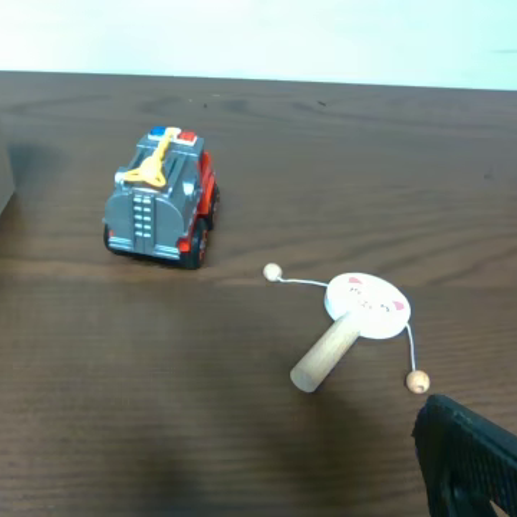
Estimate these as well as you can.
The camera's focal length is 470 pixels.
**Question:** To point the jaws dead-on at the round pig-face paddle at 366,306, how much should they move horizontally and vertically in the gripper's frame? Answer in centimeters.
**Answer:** right 10.1 centimeters, down 6.8 centimeters

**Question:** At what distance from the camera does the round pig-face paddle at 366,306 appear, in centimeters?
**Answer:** 27.2 centimeters

